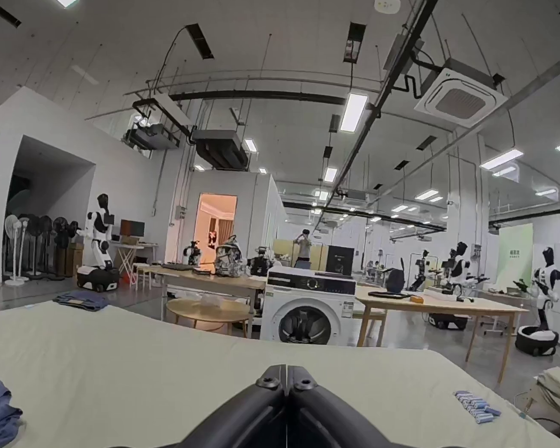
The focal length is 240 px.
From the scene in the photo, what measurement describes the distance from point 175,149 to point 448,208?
7.973 metres

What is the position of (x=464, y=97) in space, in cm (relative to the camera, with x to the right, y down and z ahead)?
(241.7, -180.6, 239.6)

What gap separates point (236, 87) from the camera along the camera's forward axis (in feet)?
19.514

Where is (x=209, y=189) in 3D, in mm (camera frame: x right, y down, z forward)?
(-2021, -1023, 6865)

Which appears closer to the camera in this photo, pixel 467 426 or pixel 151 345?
pixel 467 426

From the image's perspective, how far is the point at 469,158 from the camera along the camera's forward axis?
18.530 ft

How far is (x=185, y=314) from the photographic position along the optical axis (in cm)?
164.7

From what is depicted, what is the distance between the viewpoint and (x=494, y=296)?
312.6 centimetres

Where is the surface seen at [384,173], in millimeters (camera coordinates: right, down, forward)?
(4276, -2184, 9377)

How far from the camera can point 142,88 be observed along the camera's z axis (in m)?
5.869

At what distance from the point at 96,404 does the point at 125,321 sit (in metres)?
0.636

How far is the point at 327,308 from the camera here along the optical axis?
1.479 m

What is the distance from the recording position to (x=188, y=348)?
80.9cm

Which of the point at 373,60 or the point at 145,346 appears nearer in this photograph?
the point at 145,346

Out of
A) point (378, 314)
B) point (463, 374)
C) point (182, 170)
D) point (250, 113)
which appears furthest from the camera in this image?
point (250, 113)

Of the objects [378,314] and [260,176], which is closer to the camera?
[378,314]

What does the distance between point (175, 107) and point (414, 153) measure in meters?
8.043

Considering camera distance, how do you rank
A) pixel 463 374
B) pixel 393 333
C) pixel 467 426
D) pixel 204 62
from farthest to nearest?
pixel 204 62, pixel 393 333, pixel 463 374, pixel 467 426

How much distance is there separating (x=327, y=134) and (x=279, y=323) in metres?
7.929

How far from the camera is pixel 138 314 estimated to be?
104.9 centimetres

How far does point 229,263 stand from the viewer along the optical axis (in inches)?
70.95

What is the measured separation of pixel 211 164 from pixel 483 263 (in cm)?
810.9

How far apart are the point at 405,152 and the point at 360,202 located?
269.1 cm
